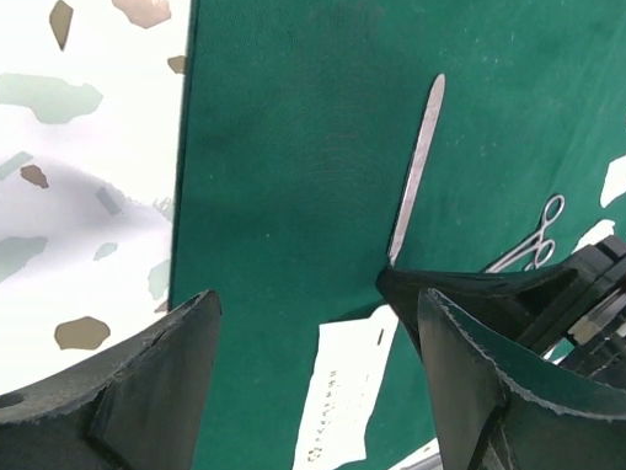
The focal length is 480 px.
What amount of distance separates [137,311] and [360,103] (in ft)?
0.409

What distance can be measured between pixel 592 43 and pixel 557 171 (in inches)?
3.78

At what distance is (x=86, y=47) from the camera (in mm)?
137

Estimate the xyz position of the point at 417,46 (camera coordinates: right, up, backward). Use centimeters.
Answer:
(4.8, 8.6, -21.2)

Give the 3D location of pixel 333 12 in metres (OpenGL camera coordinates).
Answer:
(0.008, 0.085, -0.179)

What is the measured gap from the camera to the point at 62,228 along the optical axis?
0.156 m

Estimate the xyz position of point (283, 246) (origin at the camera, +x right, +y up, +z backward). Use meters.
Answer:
(-0.013, -0.005, -0.217)

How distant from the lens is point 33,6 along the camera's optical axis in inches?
4.97

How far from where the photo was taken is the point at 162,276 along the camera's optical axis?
0.613 feet

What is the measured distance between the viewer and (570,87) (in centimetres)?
31.5

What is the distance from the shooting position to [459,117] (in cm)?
25.5

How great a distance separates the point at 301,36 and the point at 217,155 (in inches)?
2.14

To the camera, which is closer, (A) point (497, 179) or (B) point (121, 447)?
(B) point (121, 447)

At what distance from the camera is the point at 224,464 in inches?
10.24

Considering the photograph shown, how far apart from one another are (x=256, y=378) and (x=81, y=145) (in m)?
0.144

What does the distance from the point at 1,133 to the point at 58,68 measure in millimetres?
23

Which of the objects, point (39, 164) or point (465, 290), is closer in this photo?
point (39, 164)

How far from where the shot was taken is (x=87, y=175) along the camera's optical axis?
0.504 feet

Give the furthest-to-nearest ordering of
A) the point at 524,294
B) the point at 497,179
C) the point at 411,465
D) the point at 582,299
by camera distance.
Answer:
the point at 411,465 > the point at 497,179 > the point at 524,294 > the point at 582,299

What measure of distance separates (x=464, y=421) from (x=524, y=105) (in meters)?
0.247

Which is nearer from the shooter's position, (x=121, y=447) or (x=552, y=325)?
(x=121, y=447)

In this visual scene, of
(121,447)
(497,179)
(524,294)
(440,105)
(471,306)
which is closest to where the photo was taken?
(121,447)

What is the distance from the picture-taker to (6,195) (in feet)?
0.468
